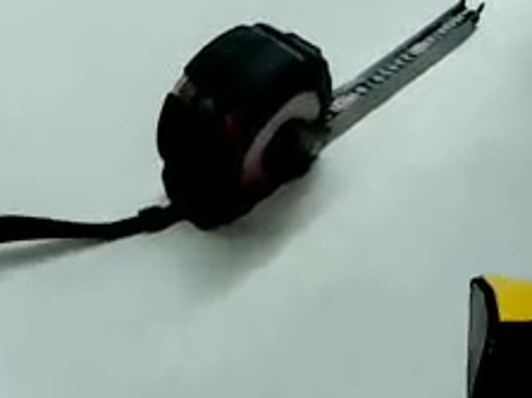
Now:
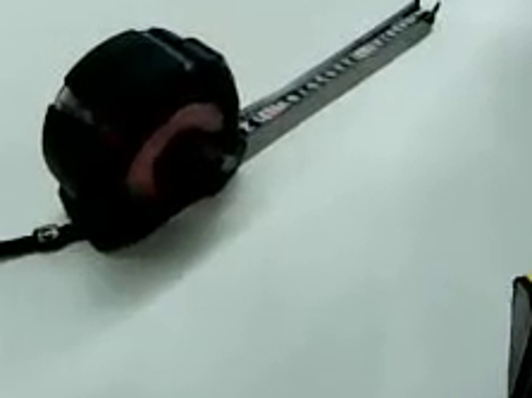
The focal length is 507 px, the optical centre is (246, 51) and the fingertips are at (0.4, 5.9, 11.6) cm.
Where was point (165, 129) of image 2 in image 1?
[276, 118]
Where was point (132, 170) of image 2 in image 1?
[247, 156]
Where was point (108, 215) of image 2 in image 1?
[212, 200]
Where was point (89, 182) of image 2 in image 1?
[202, 166]
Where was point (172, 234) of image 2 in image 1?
[261, 217]
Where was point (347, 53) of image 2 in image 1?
[405, 49]
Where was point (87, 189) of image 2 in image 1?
[198, 172]
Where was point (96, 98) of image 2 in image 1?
[217, 88]
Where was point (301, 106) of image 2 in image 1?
[369, 97]
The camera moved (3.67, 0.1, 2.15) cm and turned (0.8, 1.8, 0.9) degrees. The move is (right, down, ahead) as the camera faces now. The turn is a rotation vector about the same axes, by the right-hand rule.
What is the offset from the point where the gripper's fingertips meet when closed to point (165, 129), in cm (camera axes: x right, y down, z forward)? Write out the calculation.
Same point in image 1: (276, 118)
Lens distortion: small
Corrected for the turn = (276, 118) rotated by (-0.8, -1.8, -0.9) degrees = (261, 125)
Disparity in x = 261 - 165 = 96 px
Pixels from centre = 261 - 246 = 15 px
Depth = (focal length · move right - pixels from centre · move ahead) / disparity = (507 · 3.67 - 15 · 2.15) / 96 = (1860.69 - 32.25) / 96 = 1828.44 / 96 = 19.0 cm
Right of the camera = (x - centre x) · depth / focal length = (165 - 246) · 19.0 / 507 = -3.0 cm
Down from the camera = (y - centre y) · depth / focal length = (129 - 51) · 19.0 / 507 = 2.9 cm
Offset = (right, down, depth) - fingertips = (-3.0, 2.9, 19.0) - (0.4, 5.9, 11.6) = (-3.4, -3.0, 7.4) cm
If I closed now, would that point be between the fingertips? no
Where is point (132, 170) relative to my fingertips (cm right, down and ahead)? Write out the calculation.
Same point in image 1: (247, 156)
Lens distortion: small
Corrected for the turn = (247, 156) rotated by (-0.8, -1.8, -0.9) degrees = (233, 164)
Disparity in x = 233 - 132 = 101 px
Pixels from centre = 233 - 246 = -13 px
Depth = (focal length · move right - pixels from centre · move ahead) / disparity = (507 · 3.67 - (-13) · 2.15) / 101 = (1860.69 - (-27.95)) / 101 = 1888.64 / 101 = 18.7 cm
Right of the camera ≈ -4.4 cm
Down from the camera ≈ 4.6 cm
Offset = (right, down, depth) - fingertips = (-4.4, 4.6, 18.7) - (0.4, 5.9, 11.6) = (-4.8, -1.3, 7.1) cm
If I closed now, would that point be between the fingertips? no
